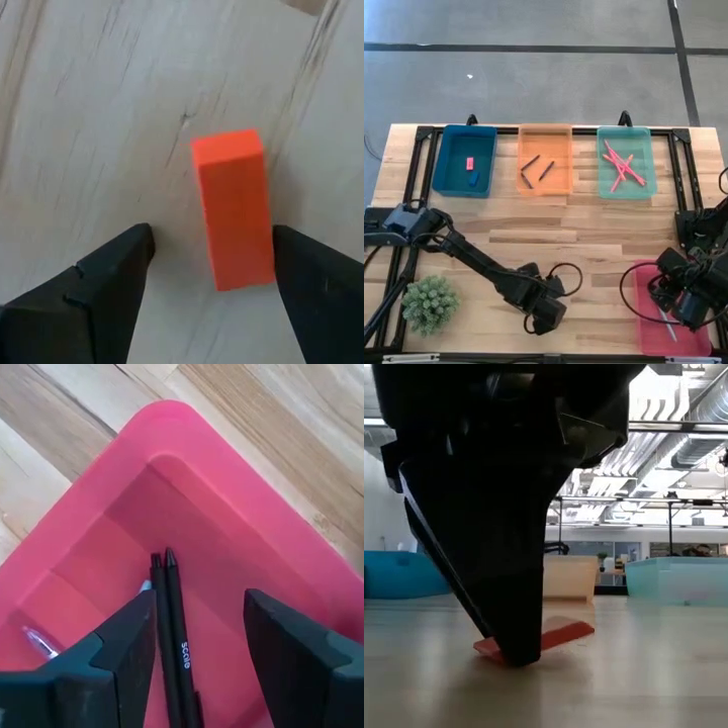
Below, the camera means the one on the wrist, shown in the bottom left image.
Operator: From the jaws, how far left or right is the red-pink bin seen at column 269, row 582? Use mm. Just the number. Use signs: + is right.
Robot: 55
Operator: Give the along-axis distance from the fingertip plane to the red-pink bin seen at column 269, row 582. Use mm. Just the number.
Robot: 106
